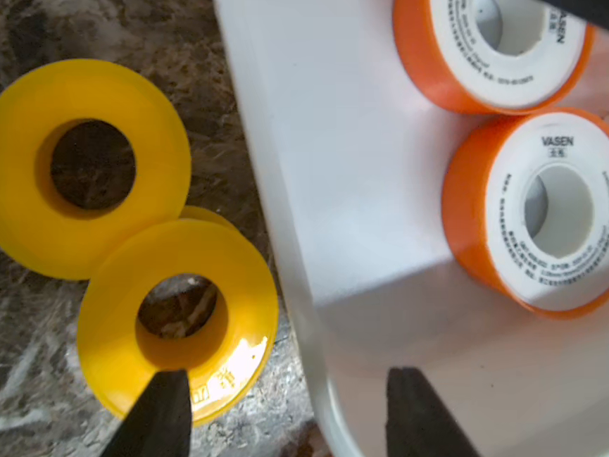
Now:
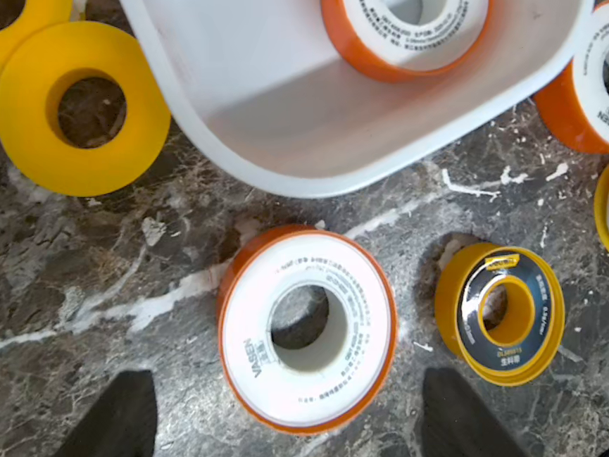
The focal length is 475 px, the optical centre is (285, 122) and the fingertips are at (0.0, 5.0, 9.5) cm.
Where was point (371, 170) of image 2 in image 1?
out of view
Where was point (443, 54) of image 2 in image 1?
[577, 293]
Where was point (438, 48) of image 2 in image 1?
[572, 285]
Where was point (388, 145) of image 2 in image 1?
out of view
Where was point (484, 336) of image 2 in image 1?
out of view
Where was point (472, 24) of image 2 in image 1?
out of view
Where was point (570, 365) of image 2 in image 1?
out of view
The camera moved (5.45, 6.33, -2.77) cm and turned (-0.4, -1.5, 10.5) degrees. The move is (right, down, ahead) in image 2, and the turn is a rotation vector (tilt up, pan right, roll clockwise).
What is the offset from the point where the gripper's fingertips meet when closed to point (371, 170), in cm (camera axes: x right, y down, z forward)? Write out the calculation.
Match in image 1: out of view, so can't triangulate
Depth by eye ≈ 14.7 cm
Right of the camera = (x − centre x) × depth ÷ focal length = (371 − 285) × 14.7 ÷ 475 = 2.7 cm
Down from the camera = (y − centre y) × depth ÷ focal length = (170 − 122) × 14.7 ÷ 475 = 1.5 cm
From the fingertips = (right, down, depth) − fingertips = (2.7, 1.5, 14.7) − (0.0, 5.0, 9.5) = (2.7, -3.5, 5.2) cm
If I closed now, would that point be between the fingertips? no
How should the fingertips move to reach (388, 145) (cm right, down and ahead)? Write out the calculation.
Match in image 1: out of view, so can't triangulate
Depth by eye ≈ 16.0 cm
Right of the camera = (x − centre x) × depth ÷ focal length = (388 − 285) × 16.0 ÷ 475 = 3.5 cm
Down from the camera = (y − centre y) × depth ÷ focal length = (145 − 122) × 16.0 ÷ 475 = 0.8 cm
From the fingertips = (right, down, depth) − fingertips = (3.5, 0.8, 16.0) − (0.0, 5.0, 9.5) = (3.5, -4.2, 6.5) cm
If I closed now, would that point be between the fingertips? no
